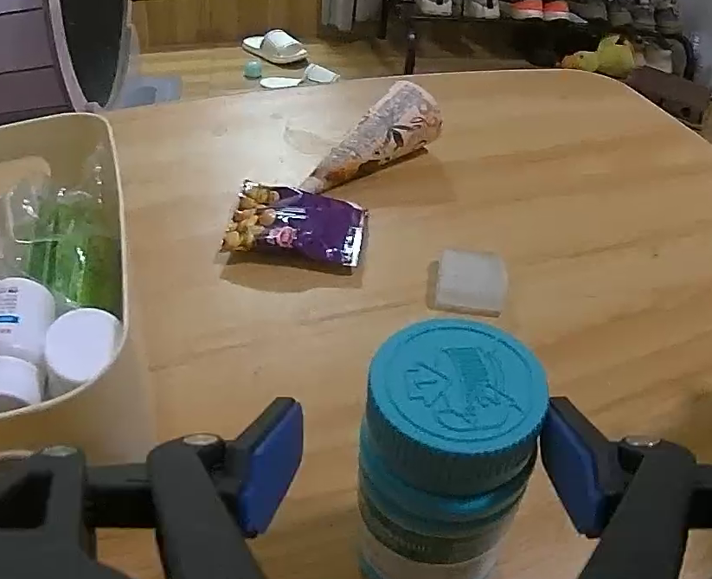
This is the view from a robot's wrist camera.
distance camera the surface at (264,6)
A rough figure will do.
1.94 m
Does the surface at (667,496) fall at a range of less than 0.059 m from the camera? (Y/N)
N
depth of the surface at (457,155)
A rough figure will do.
0.41 m
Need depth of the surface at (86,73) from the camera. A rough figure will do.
1.40 m
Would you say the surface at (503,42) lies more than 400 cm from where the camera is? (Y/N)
N
